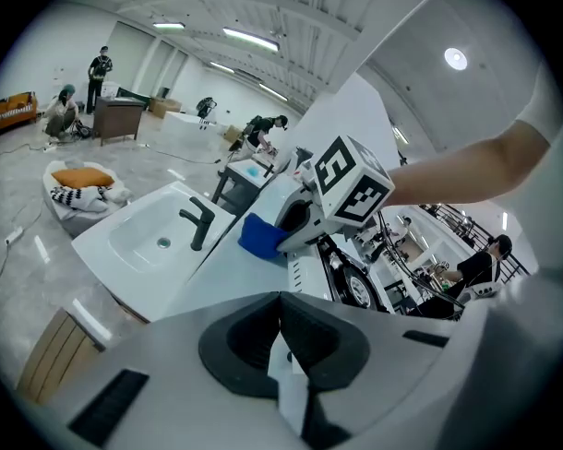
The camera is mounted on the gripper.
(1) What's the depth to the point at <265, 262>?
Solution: 26.6 cm
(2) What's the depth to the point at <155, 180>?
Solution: 148.4 cm
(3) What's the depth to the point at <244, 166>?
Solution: 147.7 cm
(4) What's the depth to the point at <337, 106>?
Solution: 269.6 cm
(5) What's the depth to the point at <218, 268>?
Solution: 19.8 cm
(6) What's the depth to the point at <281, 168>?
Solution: 260.0 cm
